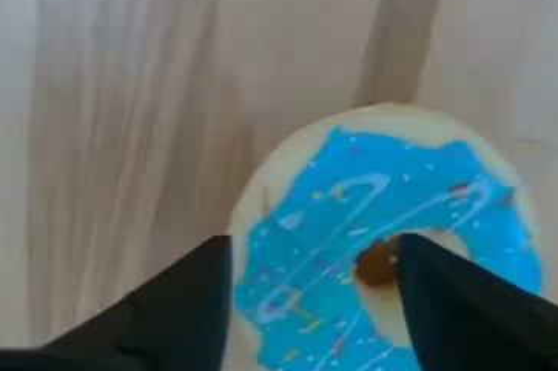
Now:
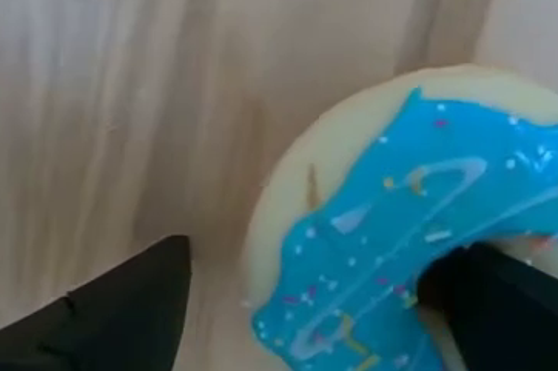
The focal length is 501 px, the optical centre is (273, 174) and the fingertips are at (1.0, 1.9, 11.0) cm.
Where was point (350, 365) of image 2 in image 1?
[301, 327]
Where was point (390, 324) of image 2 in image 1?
[329, 296]
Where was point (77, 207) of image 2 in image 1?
[113, 204]
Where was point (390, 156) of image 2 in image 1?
[318, 175]
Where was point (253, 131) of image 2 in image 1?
[244, 148]
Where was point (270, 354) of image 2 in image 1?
[244, 320]
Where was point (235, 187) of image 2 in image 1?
[230, 190]
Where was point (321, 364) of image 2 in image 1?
[278, 326]
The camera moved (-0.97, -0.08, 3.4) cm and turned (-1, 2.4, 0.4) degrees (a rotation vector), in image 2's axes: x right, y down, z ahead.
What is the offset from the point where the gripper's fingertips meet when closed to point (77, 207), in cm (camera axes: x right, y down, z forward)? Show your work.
In image 1: (113, 204)
Lens distortion: small
Corrected for the turn = (113, 204) rotated by (1, -2.4, -0.4) degrees = (90, 197)
Disparity in x = 90 - 77 = 13 px
Pixels from centre = 90 - 273 = -183 px
Depth = (focal length * move right - pixels from centre * move ahead) / disparity = (501 * (-0.97) - (-183) * 3.4) / 13 = (-485.97 - (-622.2)) / 13 = 136.23 / 13 = 10.5 cm
Right of the camera = (x - centre x) * depth / focal length = (77 - 273) * 10.5 / 501 = -4.1 cm
Down from the camera = (y - centre y) * depth / focal length = (207 - 174) * 10.5 / 501 = 0.7 cm
From the fingertips = (right, down, depth) - fingertips = (-4.1, 0.7, 10.5) - (1.0, 1.9, 11.0) = (-5.1, -1.2, -0.5) cm
Between the fingers? no
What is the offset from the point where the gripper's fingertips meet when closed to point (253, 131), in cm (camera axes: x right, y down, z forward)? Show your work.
In image 1: (244, 148)
Lens distortion: small
Corrected for the turn = (244, 148) rotated by (1, -2.4, -0.4) degrees = (223, 139)
Disparity in x = 223 - 253 = -30 px
Pixels from centre = 223 - 273 = -50 px
Depth = (focal length * move right - pixels from centre * move ahead) / disparity = (501 * (-0.97) - (-50) * 3.4) / (-30) = (-485.97 - (-170)) / (-30) = -315.97 / (-30) = 10.5 cm
Right of the camera = (x - centre x) * depth / focal length = (253 - 273) * 10.5 / 501 = -0.4 cm
Down from the camera = (y - centre y) * depth / focal length = (131 - 174) * 10.5 / 501 = -0.9 cm
From the fingertips = (right, down, depth) - fingertips = (-0.4, -0.9, 10.5) - (1.0, 1.9, 11.0) = (-1.4, -2.8, -0.5) cm
Between the fingers? no
